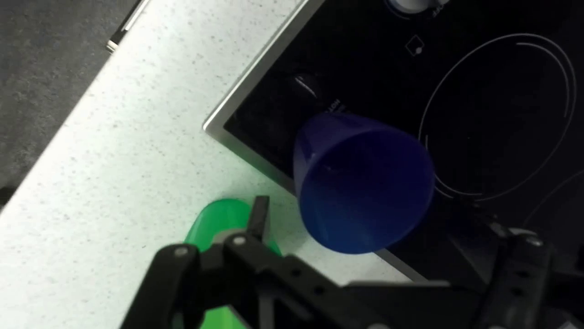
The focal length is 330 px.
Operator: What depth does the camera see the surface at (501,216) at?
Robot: 12.4 inches
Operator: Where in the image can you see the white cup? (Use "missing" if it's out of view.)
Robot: missing
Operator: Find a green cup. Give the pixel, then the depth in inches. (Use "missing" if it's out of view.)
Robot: (223,216), 9.0 inches
